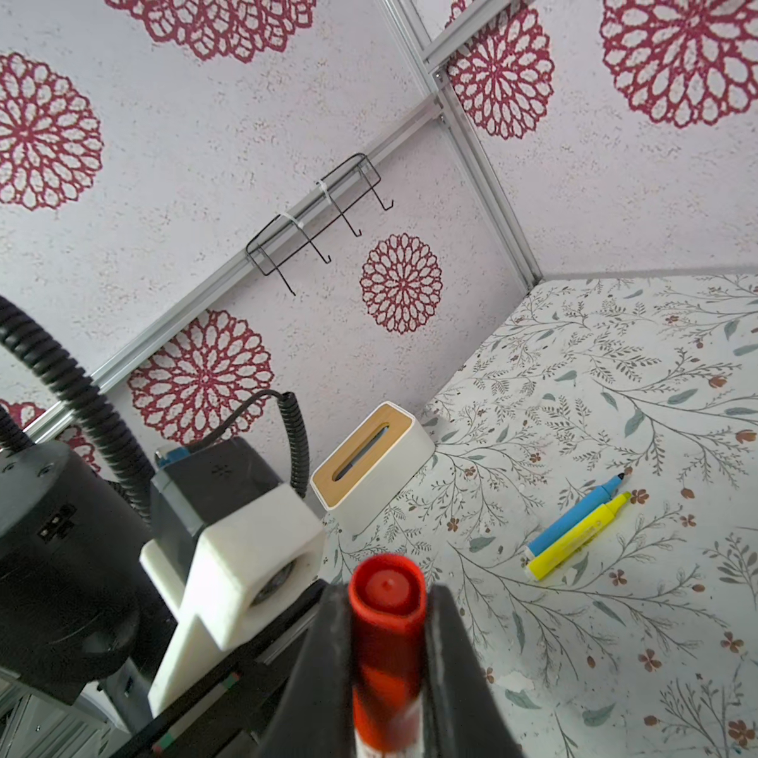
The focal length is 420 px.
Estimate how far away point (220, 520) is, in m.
0.115
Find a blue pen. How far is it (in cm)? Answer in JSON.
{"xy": [606, 491], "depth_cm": 41.7}
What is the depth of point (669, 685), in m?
0.297
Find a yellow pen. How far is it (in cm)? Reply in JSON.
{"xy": [589, 527], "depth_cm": 40.2}
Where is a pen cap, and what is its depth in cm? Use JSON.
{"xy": [387, 590], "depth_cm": 8.4}
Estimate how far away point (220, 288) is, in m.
0.628
